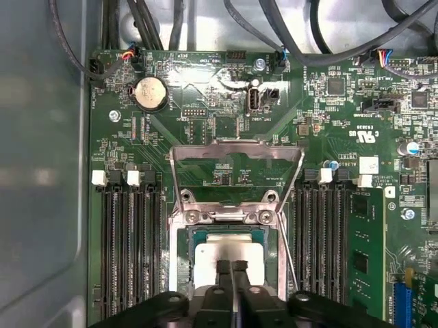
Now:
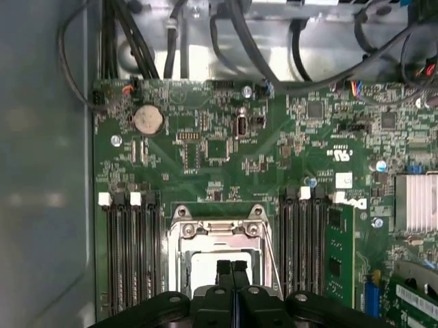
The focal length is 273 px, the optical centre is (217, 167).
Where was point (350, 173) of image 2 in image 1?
[375, 158]
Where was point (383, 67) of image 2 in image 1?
[412, 41]
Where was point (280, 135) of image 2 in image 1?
[296, 113]
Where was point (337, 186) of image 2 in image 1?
[361, 172]
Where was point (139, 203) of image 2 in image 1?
[137, 184]
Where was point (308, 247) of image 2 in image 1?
[329, 239]
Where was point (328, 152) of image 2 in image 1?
[351, 133]
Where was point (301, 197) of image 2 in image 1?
[321, 180]
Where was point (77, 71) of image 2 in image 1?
[73, 36]
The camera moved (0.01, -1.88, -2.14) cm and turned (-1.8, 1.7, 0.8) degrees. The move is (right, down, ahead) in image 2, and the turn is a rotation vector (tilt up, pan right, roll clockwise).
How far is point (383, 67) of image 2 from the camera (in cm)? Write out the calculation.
Same point in image 1: (412, 41)
Lens distortion: small
With the camera's turn undone = (412, 41) rotated by (1.8, -1.7, -0.8) degrees = (401, 30)
Parallax in y = 30 - 67 = -37 px
Pixels from centre = 30 - 167 = -137 px
Depth = (focal length * move down - pixels from centre * move ahead) / parallax = (273 * (-1.88) - (-137) * (-2.14)) / (-37) = (-513.24 - 293.18) / (-37) = -806.42 / (-37) = 21.8 cm
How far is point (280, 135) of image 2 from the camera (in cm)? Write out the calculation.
Same point in image 1: (296, 113)
Lens distortion: small
With the camera's turn undone = (296, 113) rotated by (1.8, -1.7, -0.8) degrees = (287, 103)
Parallax in y = 103 - 135 = -32 px
Pixels from centre = 103 - 167 = -64 px
Depth = (focal length * move down - pixels from centre * move ahead) / parallax = (273 * (-1.88) - (-64) * (-2.14)) / (-32) = (-513.24 - 136.96) / (-32) = -650.2 / (-32) = 20.3 cm
